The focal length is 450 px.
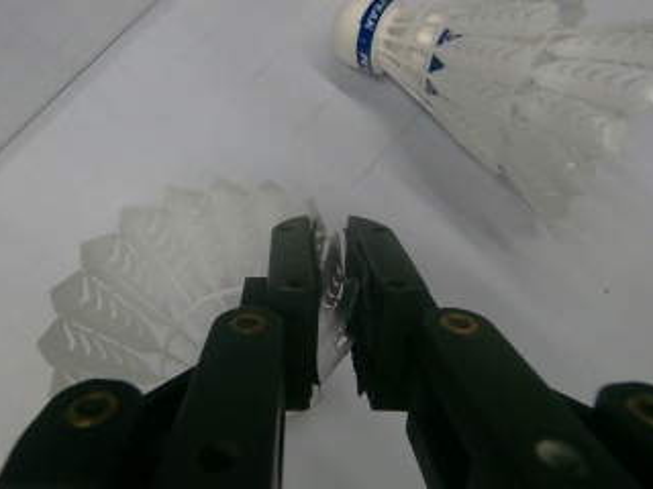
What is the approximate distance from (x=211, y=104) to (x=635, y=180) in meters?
0.161

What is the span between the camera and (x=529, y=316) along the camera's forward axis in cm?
15.6

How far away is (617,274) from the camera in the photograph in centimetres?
15.9

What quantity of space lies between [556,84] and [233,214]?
10.8 centimetres

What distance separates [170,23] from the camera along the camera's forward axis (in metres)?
0.186

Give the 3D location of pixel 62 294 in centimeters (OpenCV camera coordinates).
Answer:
(-9.8, 1.9, 15.8)

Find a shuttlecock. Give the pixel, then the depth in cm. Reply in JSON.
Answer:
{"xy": [168, 276], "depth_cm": 15.2}

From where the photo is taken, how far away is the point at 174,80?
0.591ft

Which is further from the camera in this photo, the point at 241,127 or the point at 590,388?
the point at 241,127

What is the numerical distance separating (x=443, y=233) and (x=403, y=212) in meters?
0.016

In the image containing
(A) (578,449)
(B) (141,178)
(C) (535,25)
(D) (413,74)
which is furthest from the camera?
(B) (141,178)

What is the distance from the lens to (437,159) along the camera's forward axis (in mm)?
169

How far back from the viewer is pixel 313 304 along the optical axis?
7.8cm

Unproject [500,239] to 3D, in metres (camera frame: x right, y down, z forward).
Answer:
(0.061, -0.002, 0.162)

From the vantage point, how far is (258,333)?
69mm

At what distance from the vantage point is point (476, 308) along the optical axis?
15.7 centimetres

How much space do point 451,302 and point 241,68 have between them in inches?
4.87

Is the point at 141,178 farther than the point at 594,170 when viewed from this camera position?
Yes
